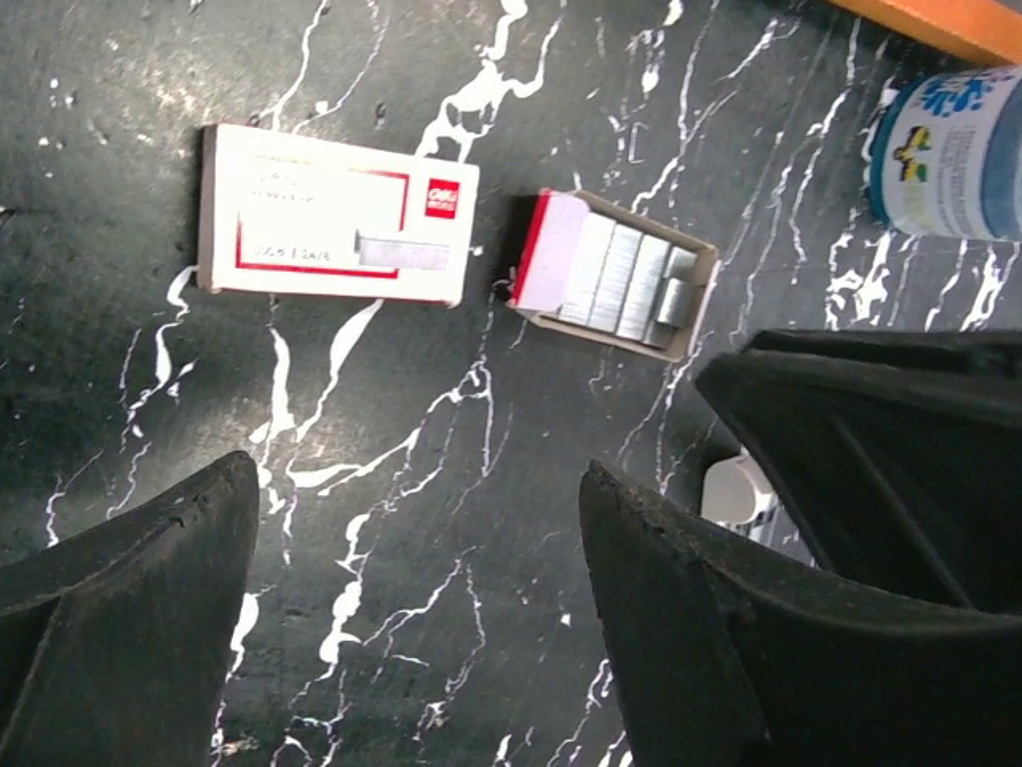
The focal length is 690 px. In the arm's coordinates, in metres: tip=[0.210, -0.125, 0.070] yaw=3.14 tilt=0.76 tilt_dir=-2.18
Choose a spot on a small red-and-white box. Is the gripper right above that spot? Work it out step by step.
Small red-and-white box: at (332, 219)
Spot straight below the gripper: (322, 404)
Gap right in the image ≈ -0.002 m
Gap up in the image ≈ 0.052 m
Image right, in the arm's axes = (cos(yaw), sin(yaw)) = (cos(3.14), sin(3.14)) = (-1.000, 0.002)
Image up, in the arm's axes = (-sin(yaw), cos(yaw)) = (-0.002, -1.000)
Move = gap right * image right + gap up * image up = -0.002 * (-1.000, 0.002) + 0.052 * (-0.002, -1.000) = (0.002, -0.052) m
New position = tip + move = (0.210, -0.125) + (0.002, -0.052) = (0.212, -0.177) m
Length of the move = sqrt(0.002^2 + (-0.052)^2) = 0.052 m
Lined up (within 0.02 m)? 0.052 >= 0.02, so no
